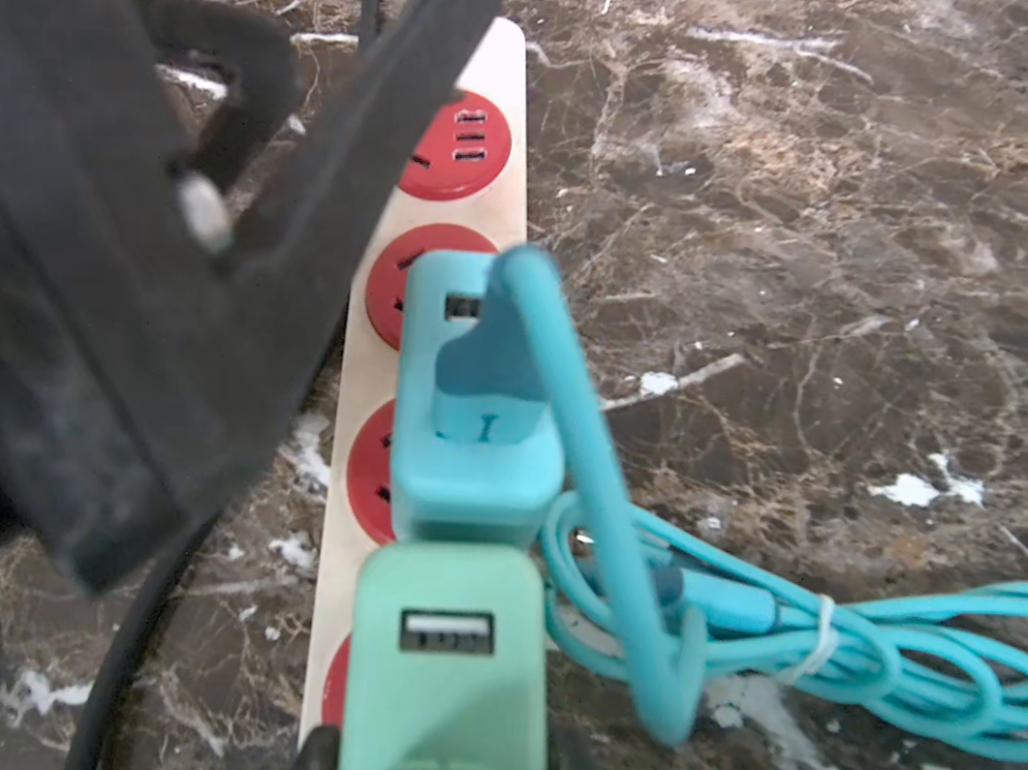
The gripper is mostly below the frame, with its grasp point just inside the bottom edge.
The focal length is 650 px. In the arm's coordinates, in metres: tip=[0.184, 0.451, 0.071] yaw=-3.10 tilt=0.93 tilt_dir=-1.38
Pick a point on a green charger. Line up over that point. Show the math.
Green charger: at (447, 675)
Where the gripper would land: (445, 759)
Gap right in the picture ≈ 0.003 m
Gap up in the picture ≈ 0.010 m
Picture right, in the arm's axes = (cos(yaw), sin(yaw)) = (cos(-3.10), sin(-3.10)) = (-0.999, -0.042)
Picture up, in the arm's axes = (-sin(yaw), cos(yaw)) = (0.042, -0.999)
Move = gap right × picture right + gap up × picture up = 0.003 × (-0.999, -0.042) + 0.010 × (0.042, -0.999) = (-0.003, -0.010) m
Goal = tip + move = (0.184, 0.451) + (-0.003, -0.010) = (0.181, 0.441) m
Length of the move = √((-0.003)² + (-0.010)²) = 0.010 m
Lined up already (within 0.02 m)? 0.010 < 0.02, so yes
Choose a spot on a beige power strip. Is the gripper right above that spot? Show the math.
Beige power strip: at (494, 102)
Where the gripper would land: (445, 759)
Gap right in the picture ≈ 0.007 m
Gap up in the picture ≈ 0.156 m
Picture right, in the arm's axes = (cos(yaw), sin(yaw)) = (cos(-3.10), sin(-3.10)) = (-0.999, -0.042)
Picture up, in the arm's axes = (-sin(yaw), cos(yaw)) = (0.042, -0.999)
Move = gap right × picture right + gap up × picture up = 0.007 × (-0.999, -0.042) + 0.156 × (0.042, -0.999) = (0.000, -0.156) m
Goal = tip + move = (0.184, 0.451) + (0.000, -0.156) = (0.184, 0.295) m
Length of the move = √(0.000² + (-0.156)²) = 0.156 m
Lined up (within 0.02 m)? 0.156 ≥ 0.02, so no
